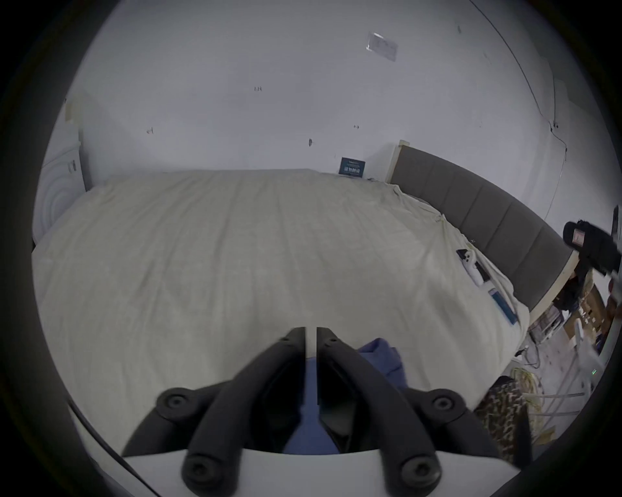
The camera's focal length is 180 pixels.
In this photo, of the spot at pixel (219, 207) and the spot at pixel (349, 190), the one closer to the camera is the spot at pixel (219, 207).
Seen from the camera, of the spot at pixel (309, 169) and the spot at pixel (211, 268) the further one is the spot at pixel (309, 169).
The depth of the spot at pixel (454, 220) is 67 centimetres.
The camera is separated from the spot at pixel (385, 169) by 117 centimetres.
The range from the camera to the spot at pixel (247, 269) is 34 centimetres.
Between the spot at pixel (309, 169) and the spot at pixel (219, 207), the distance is 70 centimetres.
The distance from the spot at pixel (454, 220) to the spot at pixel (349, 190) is 52 centimetres.
